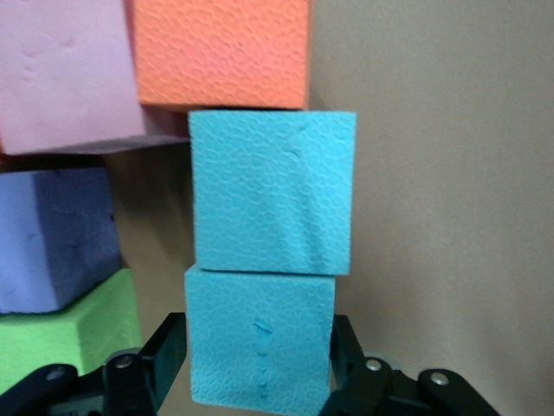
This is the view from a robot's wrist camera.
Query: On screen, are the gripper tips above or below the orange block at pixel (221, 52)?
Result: below
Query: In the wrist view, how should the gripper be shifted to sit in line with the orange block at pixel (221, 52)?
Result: 0.009 meters left, 0.120 meters up
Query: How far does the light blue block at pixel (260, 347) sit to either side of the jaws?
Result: 0.003 meters right
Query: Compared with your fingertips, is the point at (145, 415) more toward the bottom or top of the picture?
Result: bottom
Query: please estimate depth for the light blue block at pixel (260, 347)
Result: 0.135 meters
